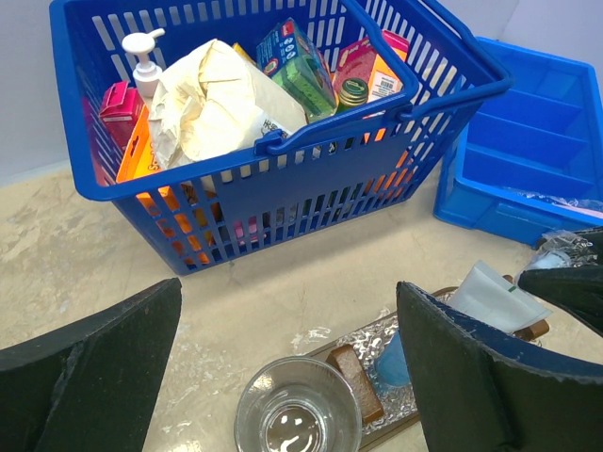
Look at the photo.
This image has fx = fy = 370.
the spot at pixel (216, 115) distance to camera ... 28 centimetres
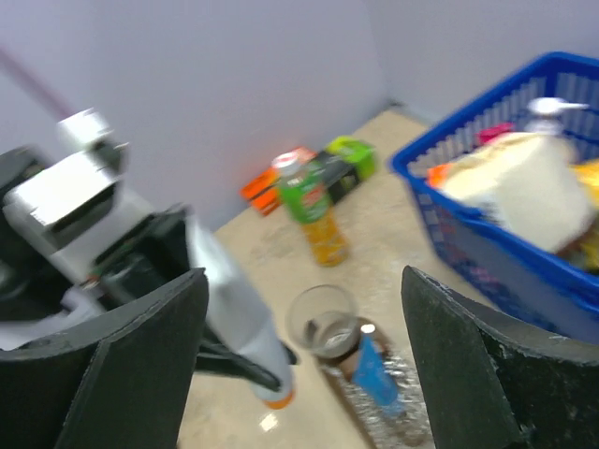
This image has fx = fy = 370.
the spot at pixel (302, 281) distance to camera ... 63 centimetres
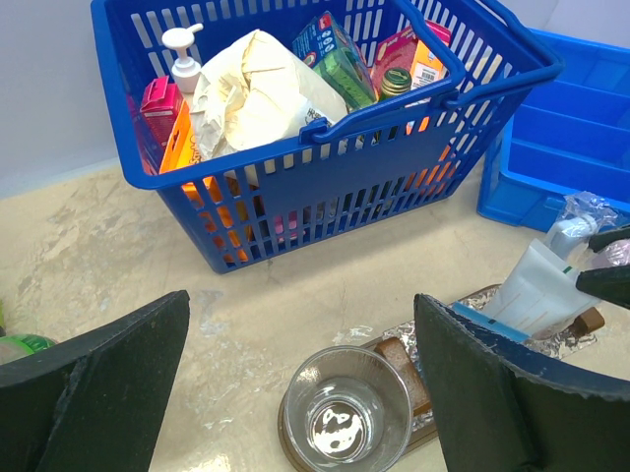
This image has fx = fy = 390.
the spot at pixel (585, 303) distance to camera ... 23 centimetres
